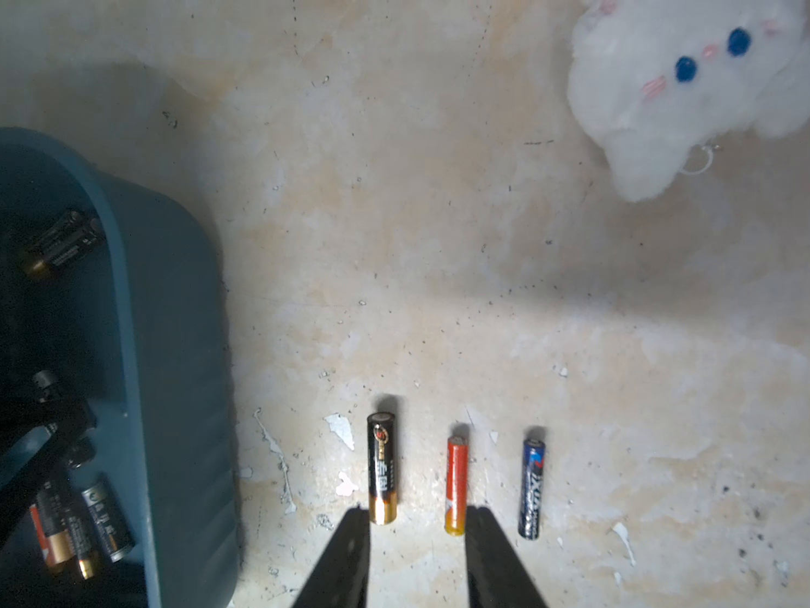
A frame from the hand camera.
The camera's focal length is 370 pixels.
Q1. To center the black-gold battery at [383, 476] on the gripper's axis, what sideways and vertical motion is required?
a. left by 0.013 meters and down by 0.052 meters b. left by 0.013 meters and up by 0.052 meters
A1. a. left by 0.013 meters and down by 0.052 meters

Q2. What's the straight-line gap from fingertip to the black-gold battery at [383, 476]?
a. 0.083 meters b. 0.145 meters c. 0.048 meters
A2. a. 0.083 meters

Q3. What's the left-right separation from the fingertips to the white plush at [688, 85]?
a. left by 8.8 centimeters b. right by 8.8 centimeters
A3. b. right by 8.8 centimeters

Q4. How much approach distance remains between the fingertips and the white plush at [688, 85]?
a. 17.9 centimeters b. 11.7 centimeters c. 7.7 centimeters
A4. c. 7.7 centimeters

